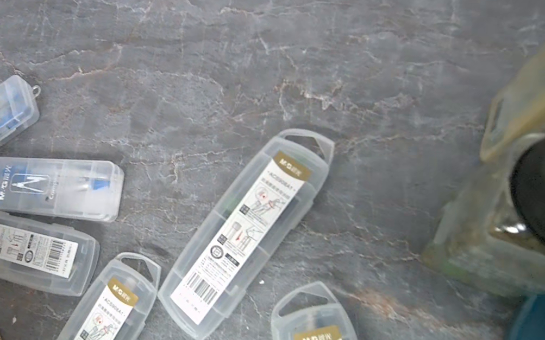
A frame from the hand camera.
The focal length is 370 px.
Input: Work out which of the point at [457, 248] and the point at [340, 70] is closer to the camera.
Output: the point at [457, 248]
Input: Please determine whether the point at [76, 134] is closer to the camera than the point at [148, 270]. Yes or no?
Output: no
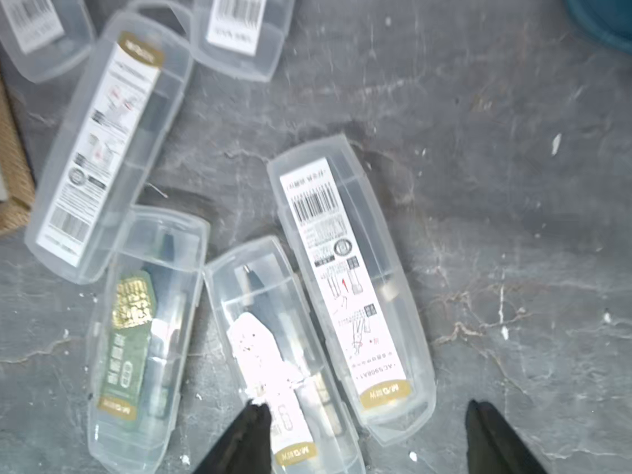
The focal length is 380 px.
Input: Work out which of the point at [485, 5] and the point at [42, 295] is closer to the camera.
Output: the point at [485, 5]
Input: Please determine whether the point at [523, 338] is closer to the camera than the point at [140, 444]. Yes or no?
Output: yes
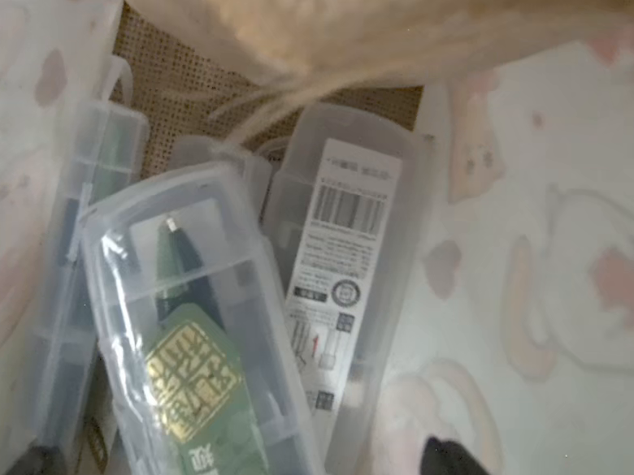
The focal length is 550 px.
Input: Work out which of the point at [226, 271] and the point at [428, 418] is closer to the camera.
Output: the point at [226, 271]
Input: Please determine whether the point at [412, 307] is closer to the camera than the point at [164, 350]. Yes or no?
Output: no
